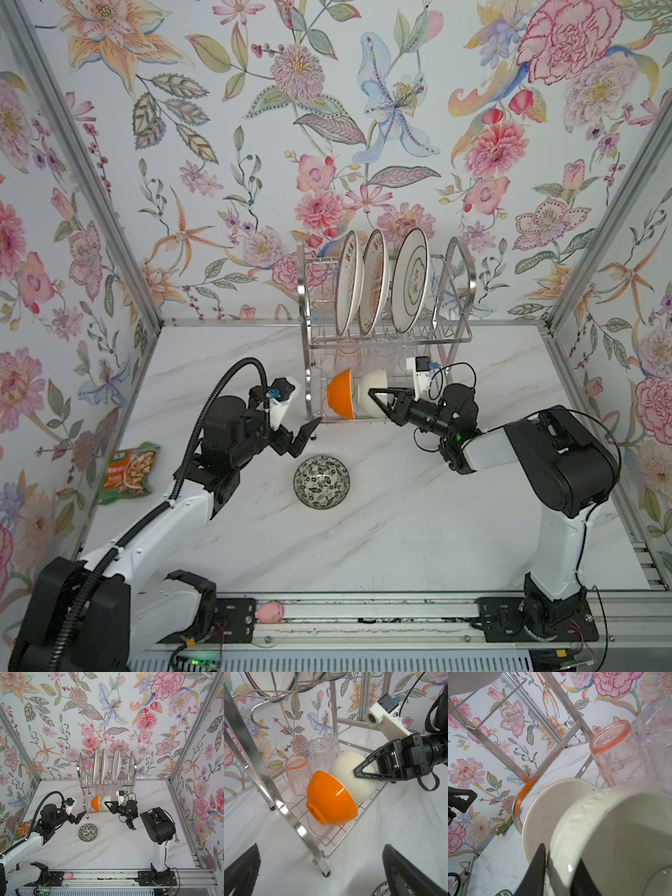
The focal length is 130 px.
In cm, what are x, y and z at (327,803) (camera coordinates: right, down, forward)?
(-1.5, 3.1, 21.2)

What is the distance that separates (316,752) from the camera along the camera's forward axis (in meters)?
0.313

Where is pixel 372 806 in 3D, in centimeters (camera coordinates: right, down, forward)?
(9.6, 5.7, 36.0)

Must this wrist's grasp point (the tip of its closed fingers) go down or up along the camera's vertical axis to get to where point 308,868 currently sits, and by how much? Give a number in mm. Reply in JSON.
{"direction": "down", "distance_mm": 116}

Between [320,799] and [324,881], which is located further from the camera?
[324,881]

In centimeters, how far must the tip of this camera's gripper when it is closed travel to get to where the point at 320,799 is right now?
12.5

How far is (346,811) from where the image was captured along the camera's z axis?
0.709 feet

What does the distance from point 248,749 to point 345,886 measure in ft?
0.872

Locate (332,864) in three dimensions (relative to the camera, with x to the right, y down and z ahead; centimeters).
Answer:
(-0.8, 15.7, 26.7)

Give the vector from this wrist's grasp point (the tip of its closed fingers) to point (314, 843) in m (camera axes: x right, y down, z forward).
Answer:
(-0.020, 0.029, 0.083)

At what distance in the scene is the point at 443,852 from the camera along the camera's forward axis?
0.279m

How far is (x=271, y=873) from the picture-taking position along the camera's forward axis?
0.255 meters

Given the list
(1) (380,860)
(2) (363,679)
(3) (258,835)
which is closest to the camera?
(1) (380,860)

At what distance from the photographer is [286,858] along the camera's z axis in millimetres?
275

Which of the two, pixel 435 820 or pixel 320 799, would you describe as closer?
pixel 320 799

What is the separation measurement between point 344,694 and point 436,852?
706 millimetres

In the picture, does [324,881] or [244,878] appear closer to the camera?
[244,878]

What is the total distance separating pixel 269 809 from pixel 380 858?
318mm

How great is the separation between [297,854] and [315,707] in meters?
0.567

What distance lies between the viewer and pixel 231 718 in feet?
0.319

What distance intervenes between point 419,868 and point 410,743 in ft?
0.714

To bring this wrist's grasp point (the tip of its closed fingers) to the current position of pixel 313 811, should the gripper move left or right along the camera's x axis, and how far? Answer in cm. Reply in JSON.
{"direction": "left", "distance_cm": 3.2}

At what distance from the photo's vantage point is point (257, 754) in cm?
12.5

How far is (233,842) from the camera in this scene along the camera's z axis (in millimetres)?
300

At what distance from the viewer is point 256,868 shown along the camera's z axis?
0.282 feet

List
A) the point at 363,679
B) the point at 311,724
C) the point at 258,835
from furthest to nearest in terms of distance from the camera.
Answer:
1. the point at 363,679
2. the point at 311,724
3. the point at 258,835

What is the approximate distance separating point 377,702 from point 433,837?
0.936ft
